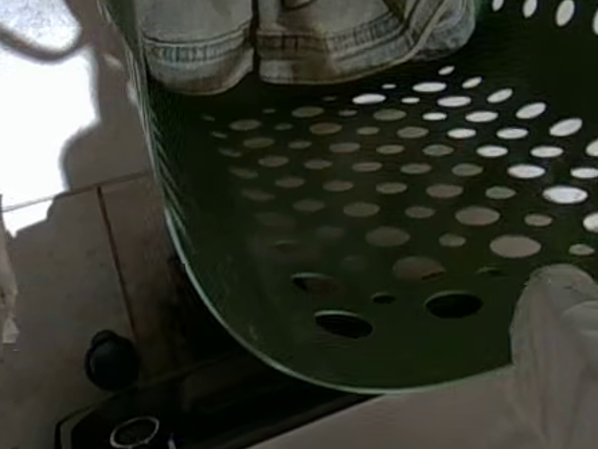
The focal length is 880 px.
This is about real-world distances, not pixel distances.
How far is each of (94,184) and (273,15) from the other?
14.4 centimetres

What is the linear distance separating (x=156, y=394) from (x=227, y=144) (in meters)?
0.132

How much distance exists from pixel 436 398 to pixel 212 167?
147 mm

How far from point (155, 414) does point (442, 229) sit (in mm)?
136

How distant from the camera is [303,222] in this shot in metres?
0.357

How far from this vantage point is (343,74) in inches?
19.47

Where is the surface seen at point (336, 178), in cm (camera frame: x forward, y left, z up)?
(39.7, -1.5, 2.0)

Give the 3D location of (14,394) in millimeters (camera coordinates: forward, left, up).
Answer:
(546, 187, -110)

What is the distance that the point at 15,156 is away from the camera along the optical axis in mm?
507

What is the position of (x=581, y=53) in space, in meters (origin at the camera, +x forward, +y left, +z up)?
(0.440, -0.130, 0.079)

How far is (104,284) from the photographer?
0.543 meters

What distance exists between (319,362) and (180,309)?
31.6 centimetres

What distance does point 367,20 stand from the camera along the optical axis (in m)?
0.495

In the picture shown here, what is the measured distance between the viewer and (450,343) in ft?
0.904

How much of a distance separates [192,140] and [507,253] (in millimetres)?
174

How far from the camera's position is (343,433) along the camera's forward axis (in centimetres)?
32.4

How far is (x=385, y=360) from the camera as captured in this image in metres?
0.266

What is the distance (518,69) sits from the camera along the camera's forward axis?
0.469 meters
